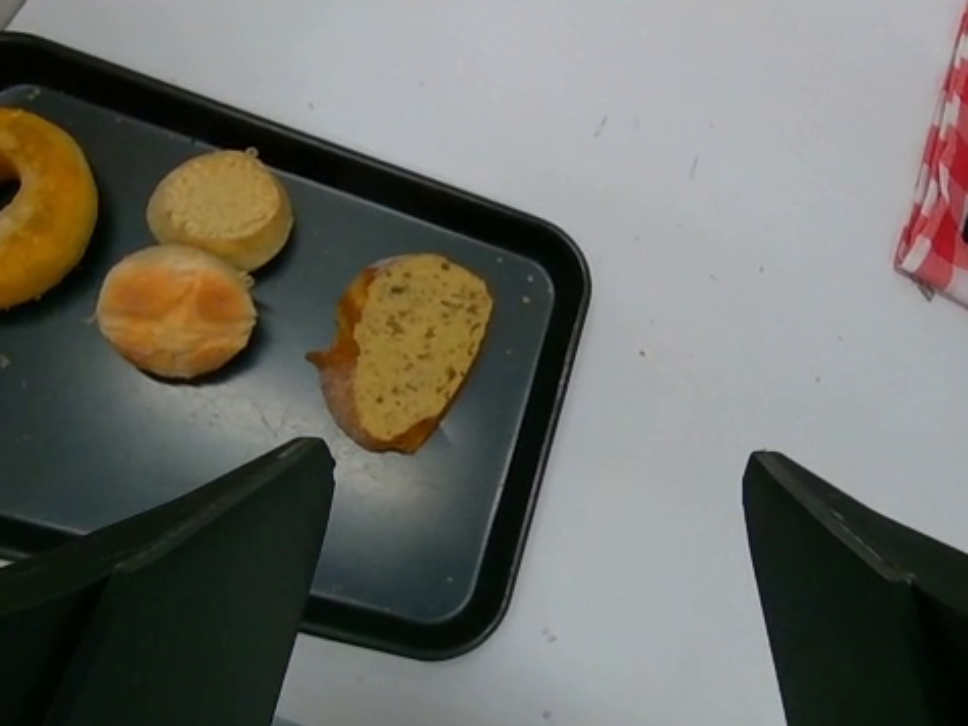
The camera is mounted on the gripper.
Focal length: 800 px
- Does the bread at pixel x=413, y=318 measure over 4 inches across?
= no
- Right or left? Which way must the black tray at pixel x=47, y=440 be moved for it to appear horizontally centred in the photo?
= right
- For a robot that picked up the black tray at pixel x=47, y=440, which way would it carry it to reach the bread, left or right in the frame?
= right
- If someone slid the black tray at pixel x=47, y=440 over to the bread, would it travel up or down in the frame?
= up
